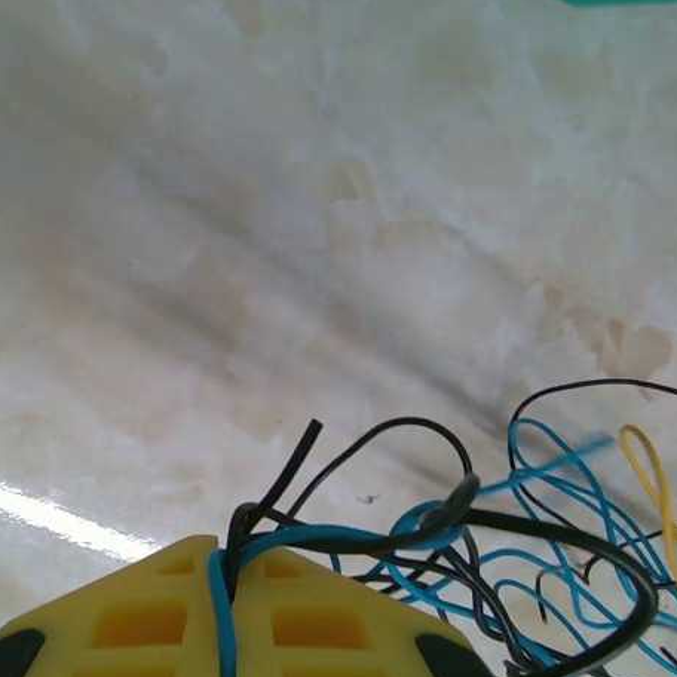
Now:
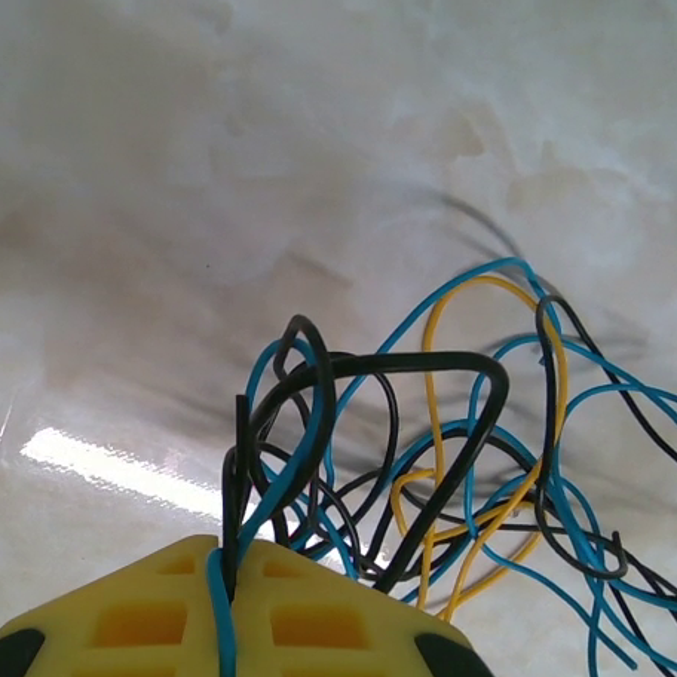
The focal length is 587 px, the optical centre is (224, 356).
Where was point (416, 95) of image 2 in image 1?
[309, 147]
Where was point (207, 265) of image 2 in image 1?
[128, 263]
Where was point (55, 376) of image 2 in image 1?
out of view
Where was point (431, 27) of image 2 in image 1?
[323, 96]
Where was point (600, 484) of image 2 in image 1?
[436, 479]
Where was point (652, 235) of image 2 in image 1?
[479, 279]
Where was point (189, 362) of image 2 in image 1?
[105, 347]
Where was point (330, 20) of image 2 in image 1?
[246, 78]
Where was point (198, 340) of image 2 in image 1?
[115, 328]
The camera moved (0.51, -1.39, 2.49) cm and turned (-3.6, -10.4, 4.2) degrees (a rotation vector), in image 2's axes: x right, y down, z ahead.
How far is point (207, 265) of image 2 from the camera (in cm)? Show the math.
Match in image 1: (128, 263)
Lens distortion: small
Corrected for the turn = (128, 263) rotated by (3.6, 10.4, -4.2) degrees = (227, 230)
Shift in y = 230 − 265 = -35 px
Pixels from centre = 230 − 356 = -126 px
Depth = (focal length × move down − pixels from centre × move ahead) / shift = (587 × (-1.39) − (-126) × 2.49) / (-35) = (-815.93 − (-313.74)) / (-35) = -502.19 / (-35) = 14.3 cm
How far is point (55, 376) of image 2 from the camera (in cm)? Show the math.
Match in image 1: out of view, so can't triangulate
Estimated depth ≈ 14.6 cm
